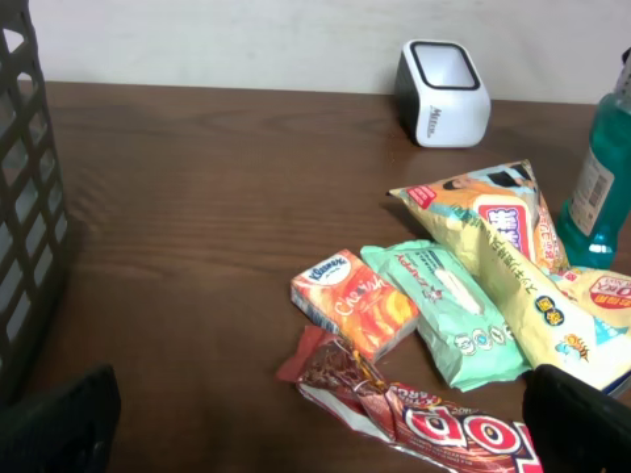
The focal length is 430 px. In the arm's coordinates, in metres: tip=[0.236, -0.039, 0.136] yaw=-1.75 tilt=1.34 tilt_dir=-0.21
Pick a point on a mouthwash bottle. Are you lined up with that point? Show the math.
Mouthwash bottle: at (606, 178)
Where the gripper would land if it went straight down: below the image
Gap right in the image ≈ 0.222 m
Gap up in the image ≈ 0.220 m
Image right, in the arm's axes = (cos(yaw), sin(yaw)) = (cos(-1.75), sin(-1.75)) = (-0.178, -0.984)
Image up, in the arm's axes = (-sin(yaw), cos(yaw)) = (0.984, -0.178)
Move = gap right × image right + gap up × image up = 0.222 × (-0.178, -0.984) + 0.220 × (0.984, -0.178) = (0.177, -0.258) m
New position = tip + move = (0.236, -0.039) + (0.177, -0.258) = (0.413, -0.297) m
Distance to move = √(0.177² + (-0.258)²) = 0.313 m
Lined up (within 0.02 m)? 0.313 ≥ 0.02, so no
